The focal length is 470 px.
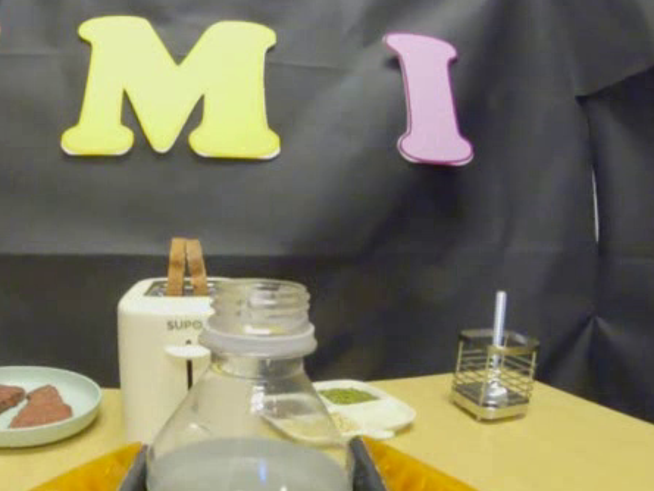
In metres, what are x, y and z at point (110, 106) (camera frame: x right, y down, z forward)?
(-0.313, -0.242, 0.623)

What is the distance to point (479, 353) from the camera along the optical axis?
52.7 centimetres

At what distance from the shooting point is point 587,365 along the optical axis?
0.95 m

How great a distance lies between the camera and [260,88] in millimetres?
711

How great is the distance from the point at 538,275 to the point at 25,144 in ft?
3.12

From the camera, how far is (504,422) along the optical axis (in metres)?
0.49

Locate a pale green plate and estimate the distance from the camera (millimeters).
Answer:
(12,407), 399 millimeters

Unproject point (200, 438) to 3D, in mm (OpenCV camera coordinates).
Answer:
(-32, 58, 112)

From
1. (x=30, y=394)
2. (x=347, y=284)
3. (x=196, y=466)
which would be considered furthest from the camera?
(x=347, y=284)

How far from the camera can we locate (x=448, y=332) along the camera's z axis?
80.9 cm

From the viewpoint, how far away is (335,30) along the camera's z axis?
2.541 feet

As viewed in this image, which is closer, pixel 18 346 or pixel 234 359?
pixel 234 359

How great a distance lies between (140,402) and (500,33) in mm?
1057

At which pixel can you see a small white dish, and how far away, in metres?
(366, 407), 0.507 metres

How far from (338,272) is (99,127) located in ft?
1.45

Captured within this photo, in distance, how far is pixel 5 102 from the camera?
0.56 meters

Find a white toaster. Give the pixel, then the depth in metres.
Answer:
(160, 355), 0.345 metres

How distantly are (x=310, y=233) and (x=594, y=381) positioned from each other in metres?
0.79

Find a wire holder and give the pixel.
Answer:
(493, 369)

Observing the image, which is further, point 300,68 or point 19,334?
point 300,68

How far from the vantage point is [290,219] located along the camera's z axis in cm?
70.9
